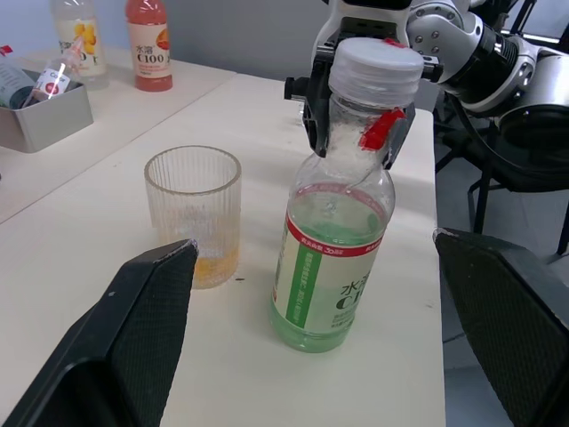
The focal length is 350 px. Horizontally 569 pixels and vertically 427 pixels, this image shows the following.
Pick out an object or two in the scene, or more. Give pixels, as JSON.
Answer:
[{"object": "glass", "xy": [193, 218]}]

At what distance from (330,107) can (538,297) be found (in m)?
0.125

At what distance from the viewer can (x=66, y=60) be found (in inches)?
17.53

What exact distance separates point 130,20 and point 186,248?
0.587 m

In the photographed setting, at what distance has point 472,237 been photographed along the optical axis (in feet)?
0.279

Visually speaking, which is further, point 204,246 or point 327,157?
point 204,246

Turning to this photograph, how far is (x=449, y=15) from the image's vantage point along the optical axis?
255mm

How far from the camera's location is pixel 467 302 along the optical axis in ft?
0.273

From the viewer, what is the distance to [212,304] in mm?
273

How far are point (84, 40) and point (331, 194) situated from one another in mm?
548

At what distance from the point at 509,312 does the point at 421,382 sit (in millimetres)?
197

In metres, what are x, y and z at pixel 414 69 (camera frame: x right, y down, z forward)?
(0.053, -0.058, 0.141)

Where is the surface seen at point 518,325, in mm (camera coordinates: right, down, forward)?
(45, 21, 66)

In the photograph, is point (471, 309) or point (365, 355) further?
point (365, 355)

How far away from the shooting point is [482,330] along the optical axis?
0.077m

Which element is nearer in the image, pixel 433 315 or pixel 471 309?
pixel 471 309

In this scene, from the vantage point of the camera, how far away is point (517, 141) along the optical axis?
30.1 centimetres

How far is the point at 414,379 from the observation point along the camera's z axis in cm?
23.6
